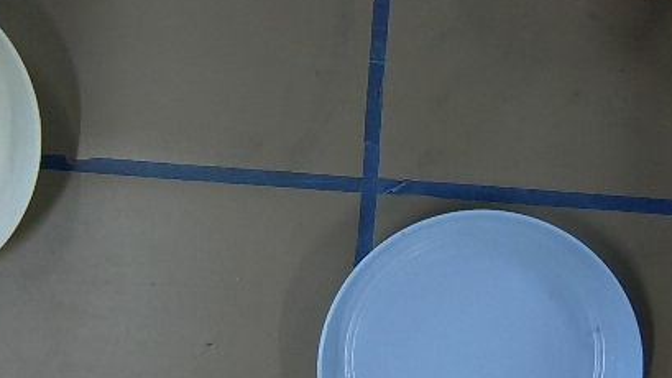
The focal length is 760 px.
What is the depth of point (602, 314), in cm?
48.4
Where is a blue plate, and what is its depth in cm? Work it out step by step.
Position in the image: (478, 367)
Edges: (317, 369), (644, 369)
Size in the image = 644 − 317 = 327 px
Actual size ≈ 20.4 cm
Depth = focal length × actual size ÷ size in the image = 760 × 20.4 ÷ 327 = 47.4 cm
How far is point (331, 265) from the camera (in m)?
0.49
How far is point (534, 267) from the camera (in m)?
0.49
